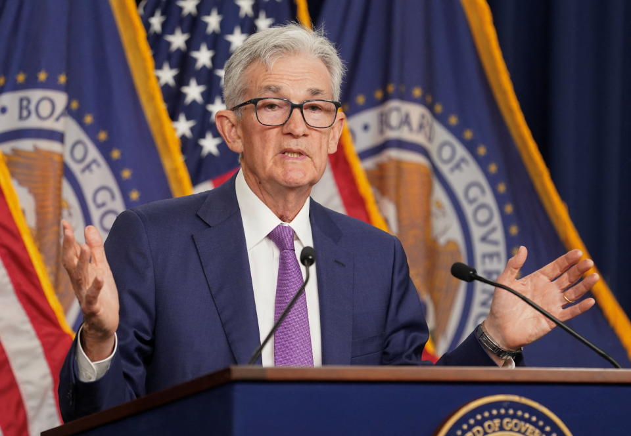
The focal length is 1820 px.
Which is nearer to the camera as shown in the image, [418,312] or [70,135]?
[418,312]

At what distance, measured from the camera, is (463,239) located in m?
8.14

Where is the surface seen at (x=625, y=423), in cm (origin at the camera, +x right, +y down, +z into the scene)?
(52, 35, 307)

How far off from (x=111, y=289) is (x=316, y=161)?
1.42 meters

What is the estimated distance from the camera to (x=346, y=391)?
9.27 ft

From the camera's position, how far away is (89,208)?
24.4 ft

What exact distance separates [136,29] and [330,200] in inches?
44.0

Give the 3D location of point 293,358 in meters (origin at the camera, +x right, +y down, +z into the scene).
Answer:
(-0.05, 0.35, 4.46)

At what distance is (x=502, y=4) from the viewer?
871 cm

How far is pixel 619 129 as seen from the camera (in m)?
8.53

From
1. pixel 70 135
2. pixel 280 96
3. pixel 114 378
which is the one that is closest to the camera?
pixel 114 378

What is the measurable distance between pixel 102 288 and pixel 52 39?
404 centimetres

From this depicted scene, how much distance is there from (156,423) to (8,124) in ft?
14.5

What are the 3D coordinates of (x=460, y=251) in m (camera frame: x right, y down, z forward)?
(0.65, 0.15, 8.10)

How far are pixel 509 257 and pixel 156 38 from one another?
6.09 feet

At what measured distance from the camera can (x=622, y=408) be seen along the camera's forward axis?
307 cm

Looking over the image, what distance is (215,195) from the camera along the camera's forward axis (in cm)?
503

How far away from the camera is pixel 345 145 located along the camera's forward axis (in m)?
7.97

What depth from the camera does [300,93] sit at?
4902mm

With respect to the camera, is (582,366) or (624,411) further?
(582,366)

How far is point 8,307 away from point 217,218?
2.19m

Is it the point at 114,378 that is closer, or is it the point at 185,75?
the point at 114,378

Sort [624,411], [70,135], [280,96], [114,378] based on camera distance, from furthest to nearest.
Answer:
1. [70,135]
2. [280,96]
3. [114,378]
4. [624,411]
